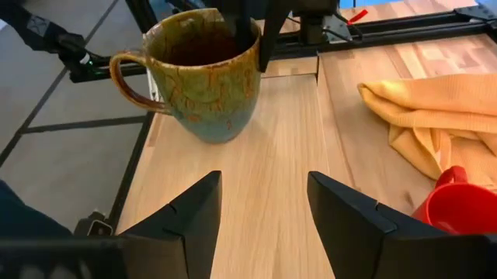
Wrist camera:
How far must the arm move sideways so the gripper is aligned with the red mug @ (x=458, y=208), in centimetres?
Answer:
Right: 24 cm
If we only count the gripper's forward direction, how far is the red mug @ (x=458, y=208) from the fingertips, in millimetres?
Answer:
155 mm
